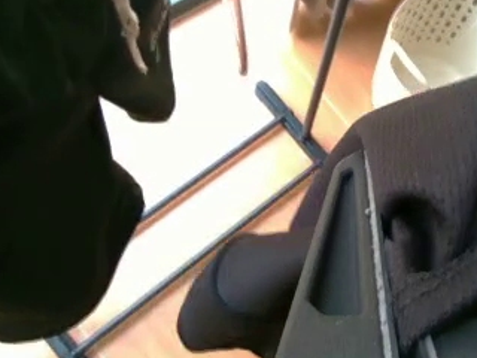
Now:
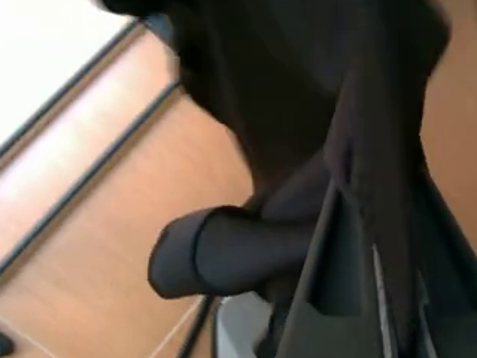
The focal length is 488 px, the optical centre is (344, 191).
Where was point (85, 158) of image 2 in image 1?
[212, 234]
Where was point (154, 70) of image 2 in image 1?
[286, 166]
